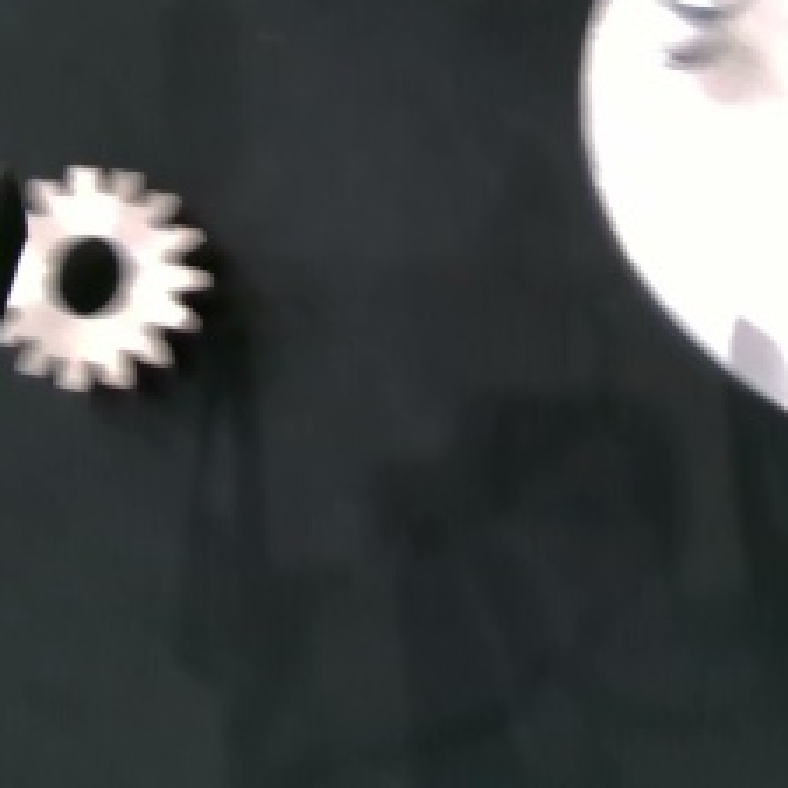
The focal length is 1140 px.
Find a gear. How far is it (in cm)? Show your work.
Position in the image: (82, 348)
Edges: (90, 386), (128, 172)
Span in the image = √((128 - 90)² + (386 - 172)²) = 217 px
True span ≈ 4.0 cm
Distance from the camera = focal length × true span / span in the image = 1140 × 4.0 / 217 = 21.0 cm
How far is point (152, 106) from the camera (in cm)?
24.1
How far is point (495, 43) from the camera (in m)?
0.238
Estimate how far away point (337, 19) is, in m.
0.241
